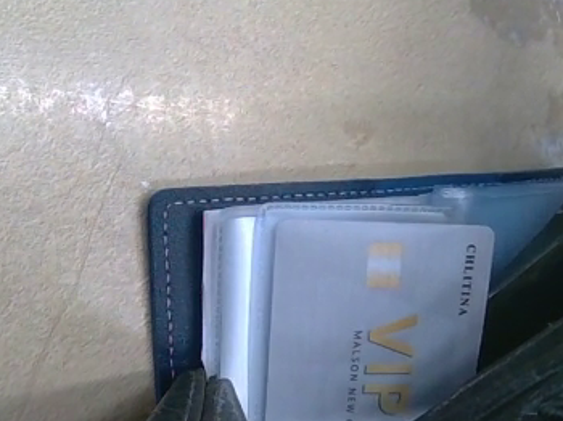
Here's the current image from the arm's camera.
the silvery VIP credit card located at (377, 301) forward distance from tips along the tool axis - 0.8 inches.
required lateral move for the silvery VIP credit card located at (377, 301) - Right.
